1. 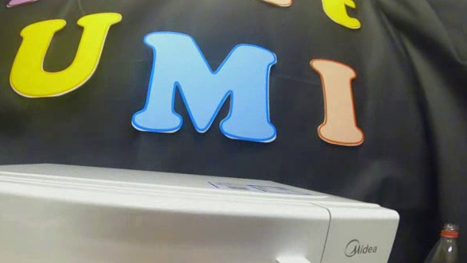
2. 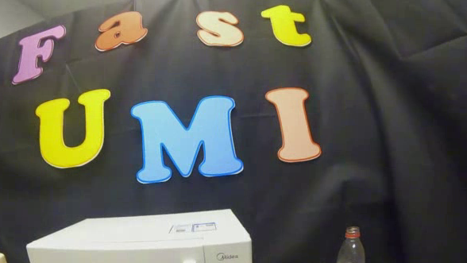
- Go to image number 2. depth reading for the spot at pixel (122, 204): 0.745 meters
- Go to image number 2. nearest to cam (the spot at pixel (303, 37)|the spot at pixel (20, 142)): the spot at pixel (20, 142)
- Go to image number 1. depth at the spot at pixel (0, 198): 0.097 meters
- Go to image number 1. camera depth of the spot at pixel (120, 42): 0.607 meters
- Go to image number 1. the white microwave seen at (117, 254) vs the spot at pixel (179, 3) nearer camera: the white microwave seen at (117, 254)
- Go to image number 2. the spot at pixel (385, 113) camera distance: 0.797 meters
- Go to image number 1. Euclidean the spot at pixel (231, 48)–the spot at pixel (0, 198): 0.657 meters
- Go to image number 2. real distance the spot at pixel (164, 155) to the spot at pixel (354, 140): 0.652 meters
